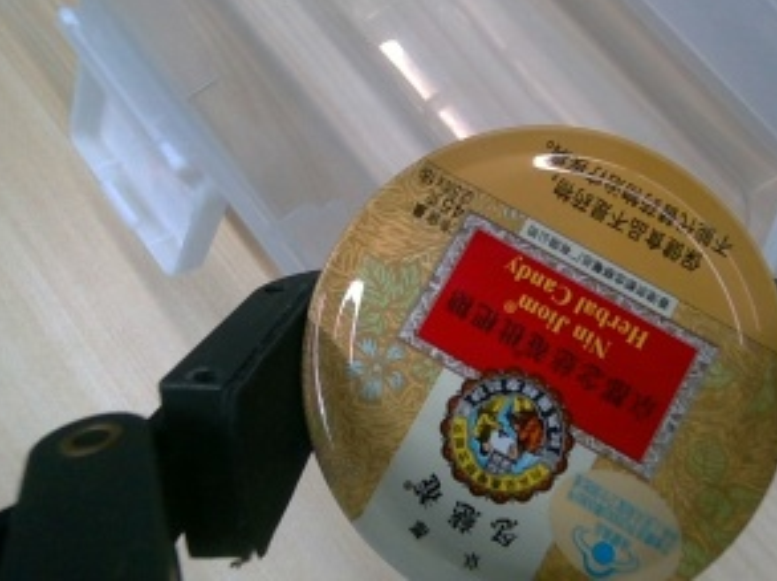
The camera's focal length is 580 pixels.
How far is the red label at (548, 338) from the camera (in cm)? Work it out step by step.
Actual size ≈ 3.4 cm
Edge pixels: (449, 281), (666, 405)
Apparent size = sqrt((666 - 449)^2 + (405 - 281)^2) = 250 px
Distance from the camera = focal length * actual size / apparent size = 580 * 3.4 / 250 = 7.9 cm
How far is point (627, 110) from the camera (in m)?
0.28
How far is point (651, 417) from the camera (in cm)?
7.7
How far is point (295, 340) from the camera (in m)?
0.08
